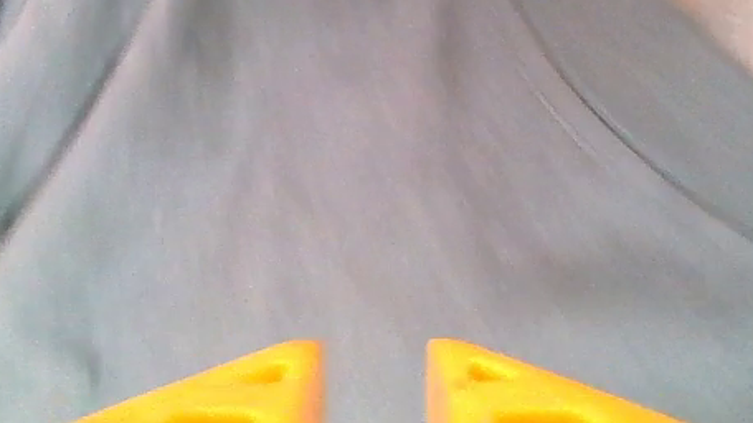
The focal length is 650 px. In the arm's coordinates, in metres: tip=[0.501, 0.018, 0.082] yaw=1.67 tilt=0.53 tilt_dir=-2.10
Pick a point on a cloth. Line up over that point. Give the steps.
Cloth: pixel (248, 45)
Where the gripper would land: (491, 244)
Gap right in the picture ≈ -0.064 m
Gap up in the picture ≈ 0.045 m
Picture right, in the arm's axes = (cos(yaw), sin(yaw)) = (cos(1.67), sin(1.67)) = (-0.099, 0.995)
Picture up, in the arm's axes = (-sin(yaw), cos(yaw)) = (-0.995, -0.099)
Move = gap right × picture right + gap up × picture up = -0.064 × (-0.099, 0.995) + 0.045 × (-0.995, -0.099) = (-0.038, -0.068) m
New position = tip + move = (0.501, 0.018) + (-0.038, -0.068) = (0.463, -0.050) m
Length of the move = √((-0.038)² + (-0.068)²) = 0.078 m
Lined up before moving (within 0.02 m)? 0.078 ≥ 0.02, so no
